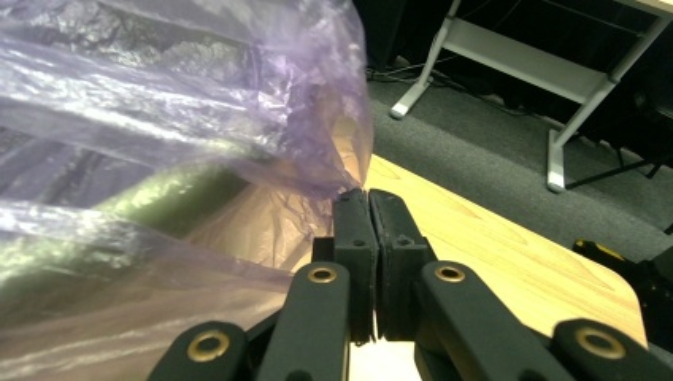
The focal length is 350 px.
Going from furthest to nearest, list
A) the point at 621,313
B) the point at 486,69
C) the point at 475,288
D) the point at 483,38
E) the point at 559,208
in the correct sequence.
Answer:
the point at 486,69 → the point at 483,38 → the point at 559,208 → the point at 621,313 → the point at 475,288

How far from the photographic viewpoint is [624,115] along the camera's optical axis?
160.0 centimetres

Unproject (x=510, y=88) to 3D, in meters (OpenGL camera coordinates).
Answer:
(0.948, 0.556, -1.865)

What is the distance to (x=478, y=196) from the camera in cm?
138.4

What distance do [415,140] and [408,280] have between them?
1529 millimetres

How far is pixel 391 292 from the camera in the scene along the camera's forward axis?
78mm

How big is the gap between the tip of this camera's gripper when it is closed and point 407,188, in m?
0.261

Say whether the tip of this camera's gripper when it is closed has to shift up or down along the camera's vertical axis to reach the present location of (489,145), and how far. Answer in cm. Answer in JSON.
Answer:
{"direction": "up", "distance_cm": 22.2}

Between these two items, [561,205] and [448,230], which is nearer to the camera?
[448,230]

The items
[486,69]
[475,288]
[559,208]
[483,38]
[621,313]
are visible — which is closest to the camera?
[475,288]

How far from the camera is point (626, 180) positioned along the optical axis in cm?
166.8

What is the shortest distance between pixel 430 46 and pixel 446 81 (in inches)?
11.44

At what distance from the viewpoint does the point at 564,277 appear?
325 mm

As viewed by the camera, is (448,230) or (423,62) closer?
(448,230)

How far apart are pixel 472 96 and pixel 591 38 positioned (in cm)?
57.0

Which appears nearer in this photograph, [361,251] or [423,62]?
[361,251]

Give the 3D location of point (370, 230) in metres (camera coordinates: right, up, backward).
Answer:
(0.009, -0.010, -0.086)

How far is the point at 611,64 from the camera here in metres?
1.554

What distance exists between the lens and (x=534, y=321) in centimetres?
28.7

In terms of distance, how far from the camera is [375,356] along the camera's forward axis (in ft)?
0.792

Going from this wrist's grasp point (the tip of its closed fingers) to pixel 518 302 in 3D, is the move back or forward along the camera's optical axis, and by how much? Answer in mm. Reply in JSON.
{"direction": "forward", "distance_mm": 184}

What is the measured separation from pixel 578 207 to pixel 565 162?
0.287 metres

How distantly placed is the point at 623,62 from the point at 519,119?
50.5cm

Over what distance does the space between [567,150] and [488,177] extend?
588 millimetres

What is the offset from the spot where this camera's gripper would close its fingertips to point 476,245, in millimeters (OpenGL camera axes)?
(127, -46, -219)

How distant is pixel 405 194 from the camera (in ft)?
1.175

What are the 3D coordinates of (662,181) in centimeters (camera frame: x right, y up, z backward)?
(164.4, 4.3, -172.5)
